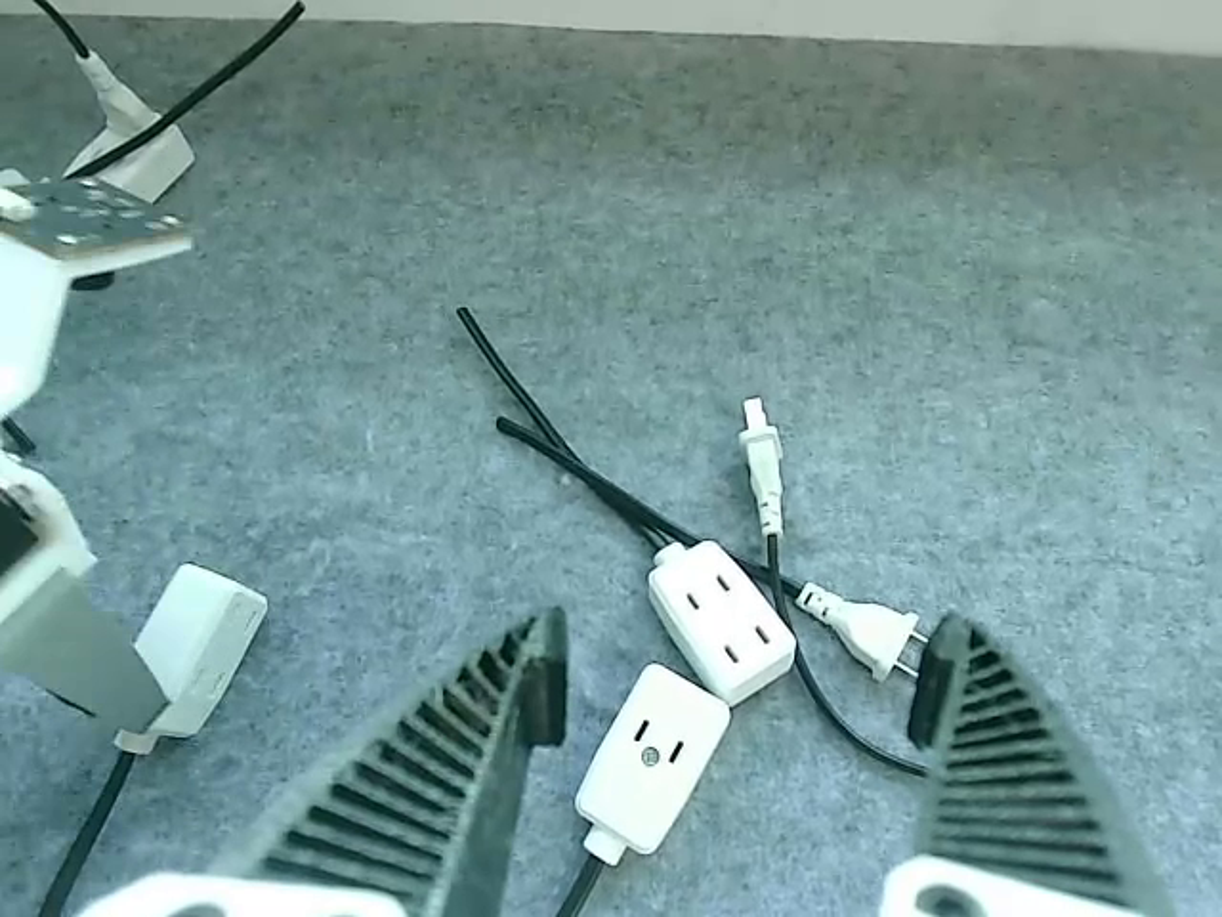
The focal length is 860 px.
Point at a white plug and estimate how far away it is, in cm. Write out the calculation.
Pixel: (663, 736)
Endpoints: (598, 857), (692, 684)
Span in pixels = √((692 - 598)² + (857 - 684)²) = 197 px
Physical span ≈ 5.4 cm
Distance from the camera = focal length · physical span / span in pixels = 860 · 5.4 / 197 = 23.6 cm
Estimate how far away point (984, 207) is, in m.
0.388
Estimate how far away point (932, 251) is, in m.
0.374
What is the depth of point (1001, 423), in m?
0.333
